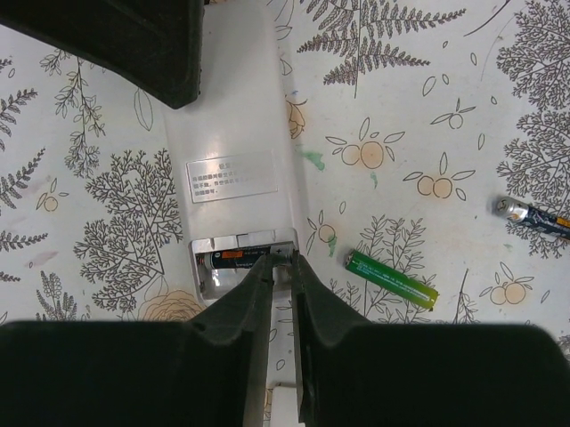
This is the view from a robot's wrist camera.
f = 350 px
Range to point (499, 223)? Point (499, 223) is at a depth of 16.3cm.
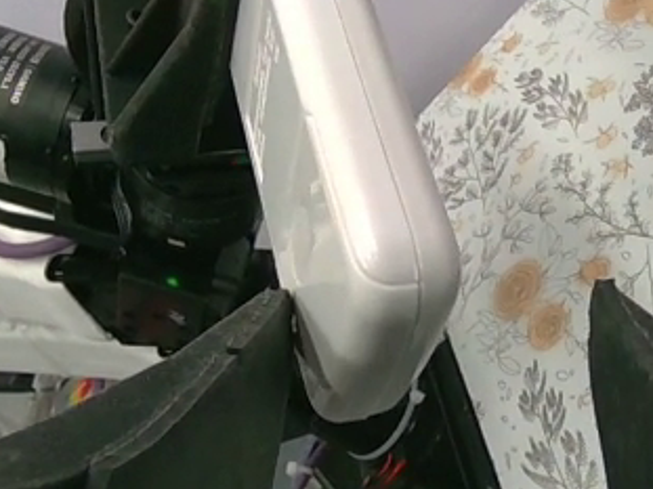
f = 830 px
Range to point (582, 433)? Point (582, 433) is at a depth of 38.1cm.
